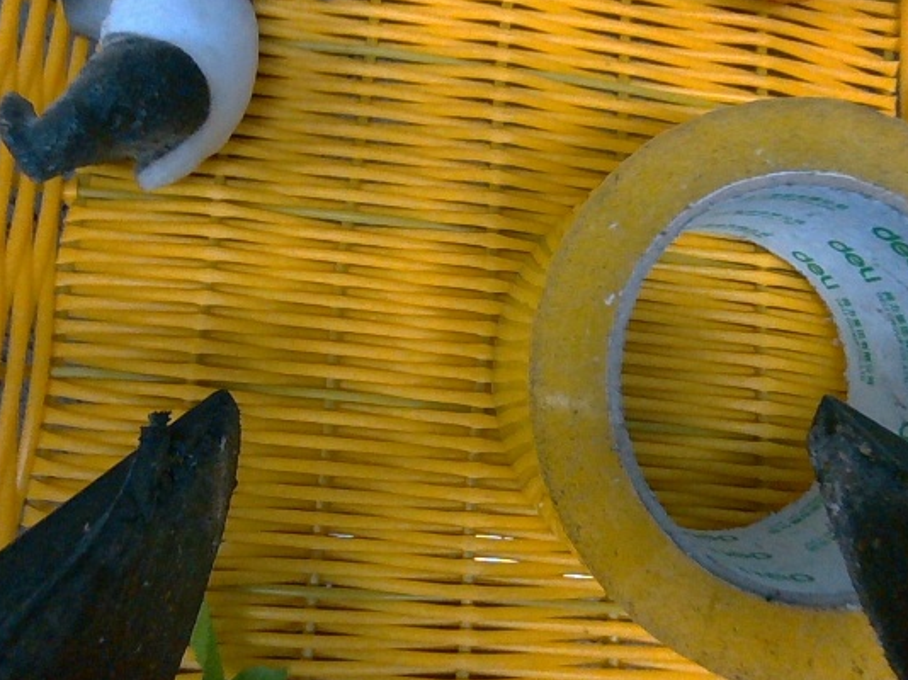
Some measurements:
how far is the tape away from the gripper tips
[m] Leave out the unit. -> 0.082
Relative to the TCP, is the yellow basket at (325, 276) off to the right? -> No
How far ahead of the fingertips is the yellow basket, measured along the gripper's pointing direction (m)? Leave out the unit. -> 0.067
